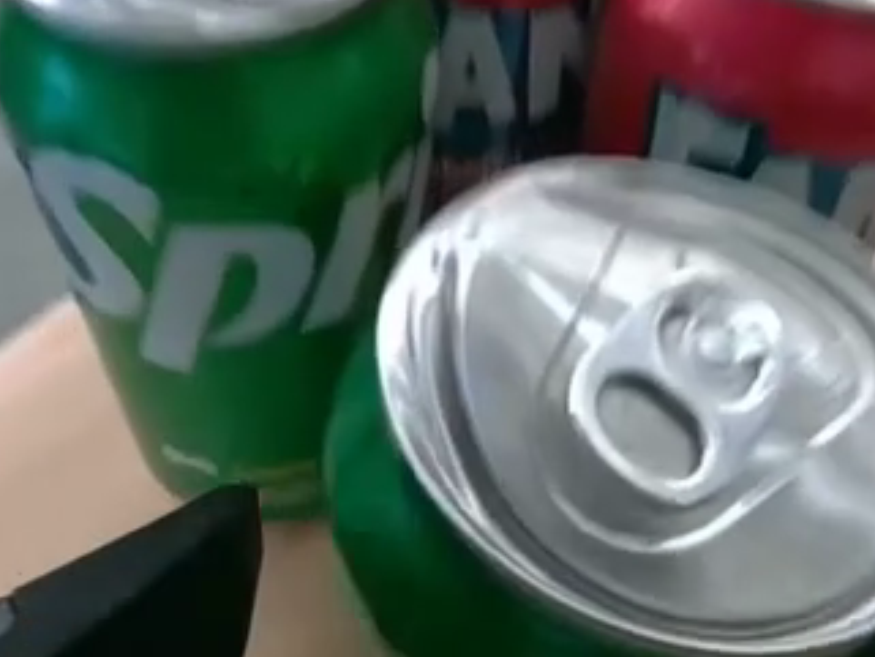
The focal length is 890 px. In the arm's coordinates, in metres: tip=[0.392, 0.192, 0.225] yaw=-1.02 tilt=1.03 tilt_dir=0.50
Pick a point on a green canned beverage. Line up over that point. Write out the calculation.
Green canned beverage: at (652, 492)
Going straight down, the gripper lands at: (589, 529)
Gap right in the image ≈ 0.000 m
Gap up in the image ≈ -0.013 m (measured in the arm's xy plane; from this camera angle, the point appears above the landing spot)
Image right, in the arm's axes = (cos(yaw), sin(yaw)) = (cos(-1.02), sin(-1.02)) = (0.523, -0.852)
Image up, in the arm's axes = (-sin(yaw), cos(yaw)) = (0.852, 0.523)
Move = gap right · image right + gap up · image up = 0.000 · (0.523, -0.852) + (-0.013) · (0.852, 0.523) = (-0.011, -0.007) m
Goal = tip + move = (0.392, 0.192) + (-0.011, -0.007) = (0.381, 0.185) m
Distance to move = √((-0.011)² + (-0.007)²) = 0.013 m
Lined up to begin with (within 0.02 m)? 0.013 < 0.02, so yes
